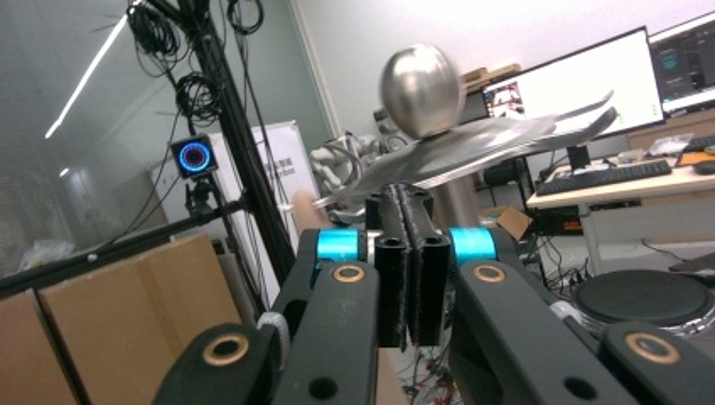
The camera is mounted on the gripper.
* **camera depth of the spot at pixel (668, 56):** 1.331 meters
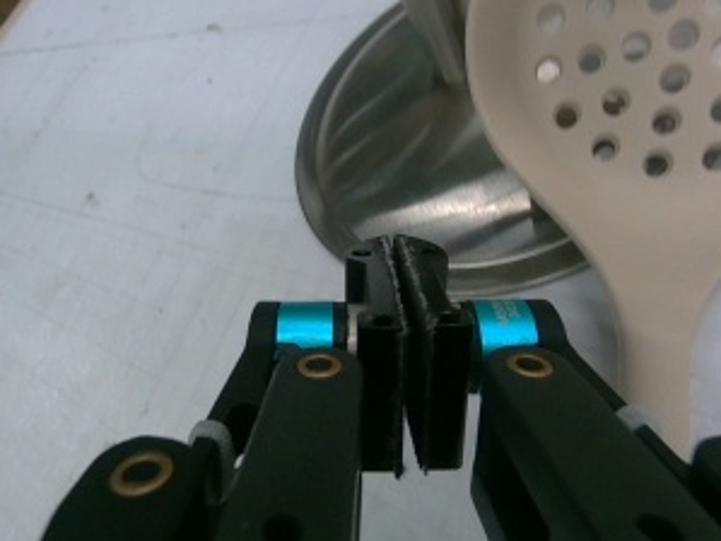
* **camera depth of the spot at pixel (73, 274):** 0.251 meters
